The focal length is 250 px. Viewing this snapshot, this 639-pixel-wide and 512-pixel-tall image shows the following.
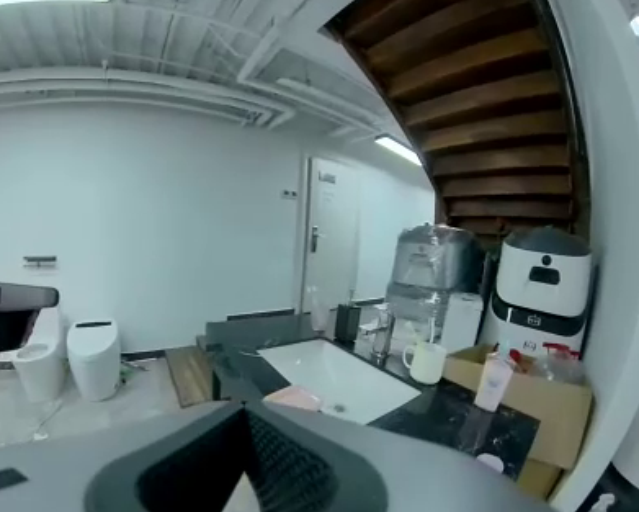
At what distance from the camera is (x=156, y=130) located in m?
1.863

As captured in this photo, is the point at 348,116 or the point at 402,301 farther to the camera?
the point at 348,116

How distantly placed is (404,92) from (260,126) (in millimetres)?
1561

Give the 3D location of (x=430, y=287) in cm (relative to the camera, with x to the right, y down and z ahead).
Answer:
(76.0, 19.7, 168.5)

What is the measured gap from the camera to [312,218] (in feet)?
10.238

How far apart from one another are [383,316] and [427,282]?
3.488ft

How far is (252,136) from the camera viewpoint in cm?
253.3

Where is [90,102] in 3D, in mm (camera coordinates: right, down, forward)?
(-1913, -1500, 1432)

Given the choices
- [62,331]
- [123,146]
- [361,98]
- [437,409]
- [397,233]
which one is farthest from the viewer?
[397,233]

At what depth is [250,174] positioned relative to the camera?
2539 millimetres

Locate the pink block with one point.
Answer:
(294, 401)

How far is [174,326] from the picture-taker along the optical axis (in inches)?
80.09

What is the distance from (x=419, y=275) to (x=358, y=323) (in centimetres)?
100.4

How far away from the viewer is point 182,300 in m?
2.088

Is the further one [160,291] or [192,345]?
[192,345]

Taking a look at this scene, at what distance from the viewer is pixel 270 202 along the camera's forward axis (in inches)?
106.69

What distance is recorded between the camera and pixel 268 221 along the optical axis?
2.710 metres

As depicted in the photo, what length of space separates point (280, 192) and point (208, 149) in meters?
0.923
